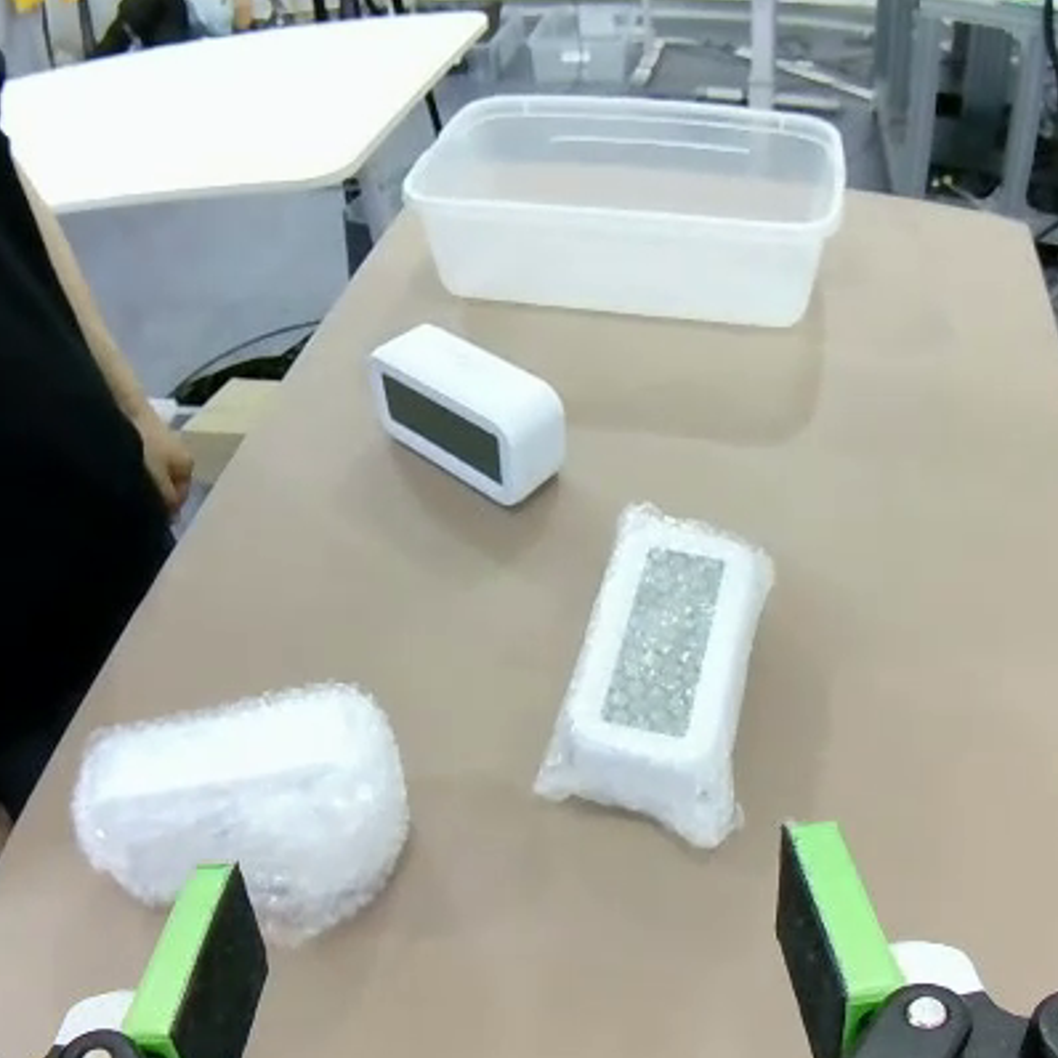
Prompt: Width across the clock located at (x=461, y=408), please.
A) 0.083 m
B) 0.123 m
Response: A) 0.083 m

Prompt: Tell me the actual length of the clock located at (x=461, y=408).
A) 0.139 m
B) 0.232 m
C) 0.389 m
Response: A) 0.139 m

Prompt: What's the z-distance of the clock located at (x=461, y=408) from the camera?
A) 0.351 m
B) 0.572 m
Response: B) 0.572 m

